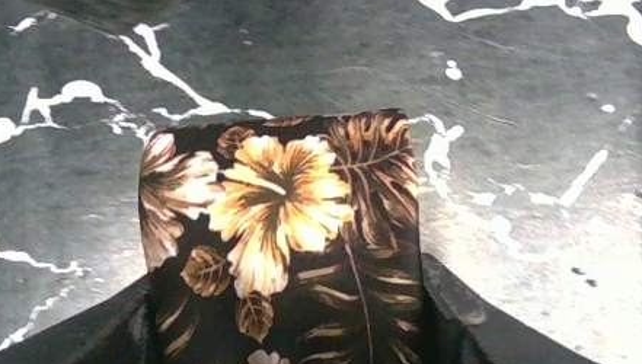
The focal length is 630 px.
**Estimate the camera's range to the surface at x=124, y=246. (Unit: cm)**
15.4 cm

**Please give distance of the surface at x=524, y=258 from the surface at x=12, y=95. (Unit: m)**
0.133 m

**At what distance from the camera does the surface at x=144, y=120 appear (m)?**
0.157 m

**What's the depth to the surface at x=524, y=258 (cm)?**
15.3 cm

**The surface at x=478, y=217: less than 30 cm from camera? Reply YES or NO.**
YES

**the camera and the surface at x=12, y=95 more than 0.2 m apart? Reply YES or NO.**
NO

